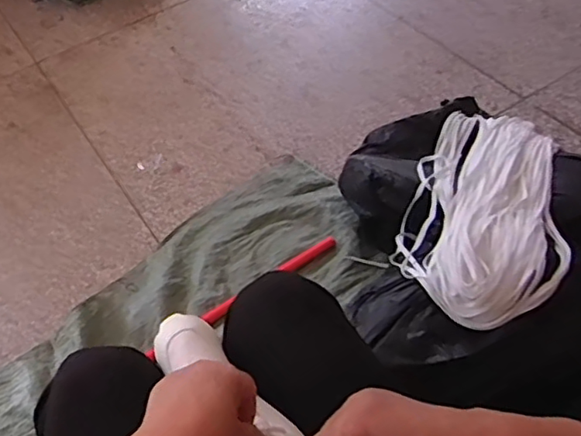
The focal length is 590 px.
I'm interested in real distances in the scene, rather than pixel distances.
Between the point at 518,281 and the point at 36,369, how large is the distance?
0.848 metres

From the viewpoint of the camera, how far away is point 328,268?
121.6 cm

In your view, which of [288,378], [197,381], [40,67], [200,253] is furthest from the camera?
[40,67]

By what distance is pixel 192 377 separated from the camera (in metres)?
0.440

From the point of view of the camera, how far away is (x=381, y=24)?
1.797m

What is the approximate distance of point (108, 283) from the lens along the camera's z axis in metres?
1.198

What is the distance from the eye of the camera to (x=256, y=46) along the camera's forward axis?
1.766 meters

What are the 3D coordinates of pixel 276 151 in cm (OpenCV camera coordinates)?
(-3.4, -16.2, 143.3)

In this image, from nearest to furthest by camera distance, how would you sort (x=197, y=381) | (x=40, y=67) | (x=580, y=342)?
(x=197, y=381)
(x=580, y=342)
(x=40, y=67)

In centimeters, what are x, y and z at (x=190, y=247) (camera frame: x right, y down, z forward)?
(-21.3, 6.2, 123.6)

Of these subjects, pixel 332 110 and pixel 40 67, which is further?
pixel 40 67

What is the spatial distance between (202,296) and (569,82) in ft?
3.718

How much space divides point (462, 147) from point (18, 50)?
134.4cm

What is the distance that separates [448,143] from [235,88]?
0.669 meters

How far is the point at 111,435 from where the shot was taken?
1.761 ft

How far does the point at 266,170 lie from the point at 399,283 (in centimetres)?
52.9

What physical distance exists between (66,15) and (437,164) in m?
1.360

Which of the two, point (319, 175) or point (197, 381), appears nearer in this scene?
point (197, 381)

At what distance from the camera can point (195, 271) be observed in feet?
3.899

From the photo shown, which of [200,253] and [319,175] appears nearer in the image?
[200,253]

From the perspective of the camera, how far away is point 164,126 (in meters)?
1.487

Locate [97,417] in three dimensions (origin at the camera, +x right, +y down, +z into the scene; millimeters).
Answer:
(-180, 186, 539)

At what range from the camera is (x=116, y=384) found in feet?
1.844
